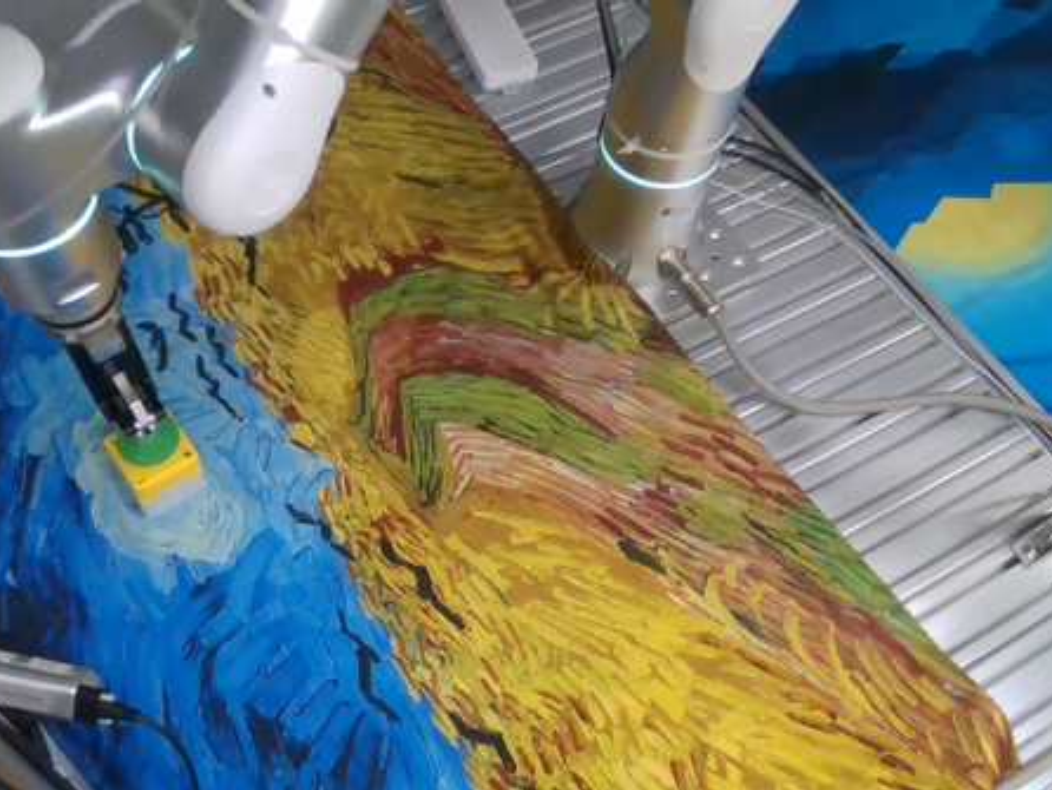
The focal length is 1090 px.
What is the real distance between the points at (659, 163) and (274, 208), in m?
0.523
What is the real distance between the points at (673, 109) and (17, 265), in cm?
61.3
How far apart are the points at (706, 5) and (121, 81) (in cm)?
50.3
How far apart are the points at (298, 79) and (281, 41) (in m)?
0.023
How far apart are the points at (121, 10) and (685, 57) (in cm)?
51.1
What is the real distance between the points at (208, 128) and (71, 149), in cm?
10.0
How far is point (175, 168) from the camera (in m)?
0.670
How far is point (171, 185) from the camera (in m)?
0.684
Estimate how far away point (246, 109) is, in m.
0.646
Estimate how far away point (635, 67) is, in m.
1.024
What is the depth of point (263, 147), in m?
0.658
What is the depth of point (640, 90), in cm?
102.7
